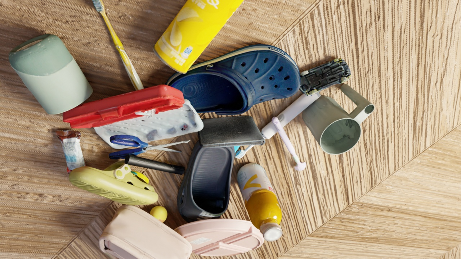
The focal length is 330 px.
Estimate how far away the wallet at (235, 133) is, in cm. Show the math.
Opposite edges: (198, 132), (259, 129)
Physical size ≈ 11.8 cm
Apparent size = √((259 − 198)² + (132 − 129)²) = 61 px
Depth = focal length × physical size / apparent size = 330 × 11.8 / 61 = 63.8 cm
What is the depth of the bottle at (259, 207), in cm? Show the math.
Opposite edges: (248, 163), (274, 240)
Physical size ≈ 17.0 cm
Apparent size = √((274 − 248)² + (240 − 163)²) = 81 px
Depth = focal length × physical size / apparent size = 330 × 17.0 / 81 = 69.3 cm
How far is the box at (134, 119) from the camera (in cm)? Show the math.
Opposite edges: (71, 127), (188, 101)
Physical size ≈ 21.2 cm
Apparent size = √((188 − 71)² + (127 − 101)²) = 120 px
Depth = focal length × physical size / apparent size = 330 × 21.2 / 120 = 58.3 cm
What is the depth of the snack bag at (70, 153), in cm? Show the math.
Opposite edges: (57, 130), (69, 172)
Physical size ≈ 8.6 cm
Apparent size = √((69 − 57)² + (172 − 130)²) = 44 px
Depth = focal length × physical size / apparent size = 330 × 8.6 / 44 = 64.5 cm
